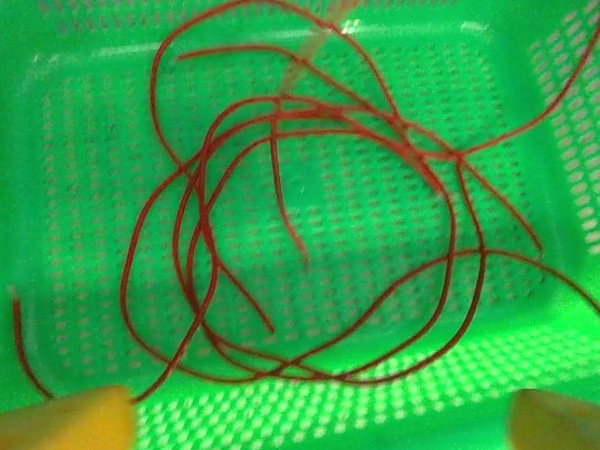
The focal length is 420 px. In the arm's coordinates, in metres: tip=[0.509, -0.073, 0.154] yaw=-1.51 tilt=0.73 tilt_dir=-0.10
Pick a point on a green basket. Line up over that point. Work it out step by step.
Green basket: at (68, 160)
Spot straight below the gripper: (290, 387)
Gap right in the image ≈ -0.123 m
Gap up in the image ≈ 0.117 m
Image right, in the arm's axes = (cos(yaw), sin(yaw)) = (cos(-1.51), sin(-1.51)) = (0.061, -0.998)
Image up, in the arm's axes = (-sin(yaw), cos(yaw)) = (0.998, 0.061)
Move = gap right × image right + gap up × image up = -0.123 × (0.061, -0.998) + 0.117 × (0.998, 0.061) = (0.109, 0.130) m
Target = tip + move = (0.509, -0.073) + (0.109, 0.130) = (0.618, 0.057) m
Distance to move = √(0.109² + 0.130²) = 0.170 m
Lined up already (within 0.02 m)? 0.170 ≥ 0.02, so no
